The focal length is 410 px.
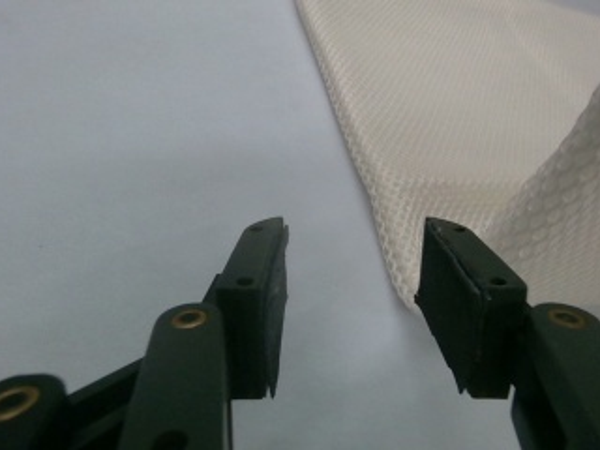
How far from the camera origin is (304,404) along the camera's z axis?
0.429 feet

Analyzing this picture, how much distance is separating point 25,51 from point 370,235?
17.8 centimetres

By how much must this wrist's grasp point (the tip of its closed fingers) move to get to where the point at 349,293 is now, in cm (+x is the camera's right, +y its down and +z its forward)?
(0.6, 1.9, 4.5)

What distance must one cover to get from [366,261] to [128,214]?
0.311ft

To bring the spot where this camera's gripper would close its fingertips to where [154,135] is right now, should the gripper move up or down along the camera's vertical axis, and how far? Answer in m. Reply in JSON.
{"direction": "up", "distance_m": 0.046}

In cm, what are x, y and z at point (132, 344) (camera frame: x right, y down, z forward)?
(-5.2, 3.7, 12.9)

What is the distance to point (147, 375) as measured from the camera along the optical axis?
58mm

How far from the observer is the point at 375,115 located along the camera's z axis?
22.4cm

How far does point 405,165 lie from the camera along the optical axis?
0.205m

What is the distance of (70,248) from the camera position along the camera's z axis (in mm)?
142

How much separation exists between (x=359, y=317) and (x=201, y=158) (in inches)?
3.73

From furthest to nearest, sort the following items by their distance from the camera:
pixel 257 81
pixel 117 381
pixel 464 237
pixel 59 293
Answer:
pixel 257 81, pixel 59 293, pixel 464 237, pixel 117 381

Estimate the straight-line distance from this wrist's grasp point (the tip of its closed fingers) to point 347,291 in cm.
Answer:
4.9

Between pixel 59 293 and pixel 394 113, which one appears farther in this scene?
pixel 394 113

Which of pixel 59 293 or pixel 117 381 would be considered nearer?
pixel 117 381

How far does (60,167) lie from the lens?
0.159m

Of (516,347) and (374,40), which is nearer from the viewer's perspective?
(516,347)

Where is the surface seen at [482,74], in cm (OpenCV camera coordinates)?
(12.9, -10.6, 28.0)

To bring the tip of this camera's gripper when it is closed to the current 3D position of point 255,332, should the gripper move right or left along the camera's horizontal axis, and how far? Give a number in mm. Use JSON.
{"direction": "left", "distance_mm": 22}

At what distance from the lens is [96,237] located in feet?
0.480

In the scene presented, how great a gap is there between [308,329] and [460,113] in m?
0.173

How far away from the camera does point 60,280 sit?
0.135 metres

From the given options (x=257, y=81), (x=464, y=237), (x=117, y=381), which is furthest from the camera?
(x=257, y=81)

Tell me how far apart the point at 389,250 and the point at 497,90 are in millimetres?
173

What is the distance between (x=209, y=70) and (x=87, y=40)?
59 millimetres

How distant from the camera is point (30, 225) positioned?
0.143m

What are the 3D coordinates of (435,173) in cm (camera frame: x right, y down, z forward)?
(7.0, -2.7, 20.8)
